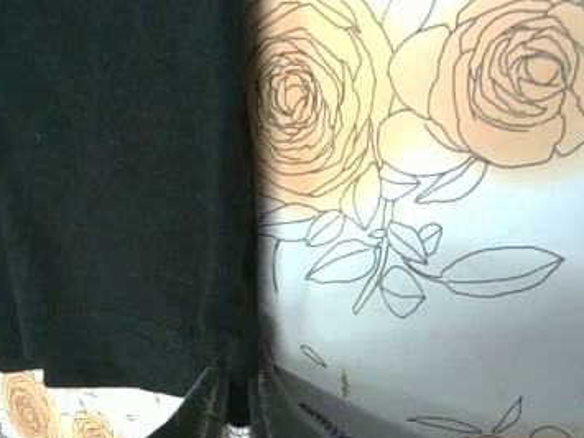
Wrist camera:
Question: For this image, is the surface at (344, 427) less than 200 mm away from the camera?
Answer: yes

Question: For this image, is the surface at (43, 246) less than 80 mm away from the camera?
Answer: no

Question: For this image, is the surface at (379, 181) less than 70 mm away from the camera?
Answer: no

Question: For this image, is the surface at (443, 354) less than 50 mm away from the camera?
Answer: no

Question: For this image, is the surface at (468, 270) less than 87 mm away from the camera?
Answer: no

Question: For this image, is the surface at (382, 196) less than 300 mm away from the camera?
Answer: yes

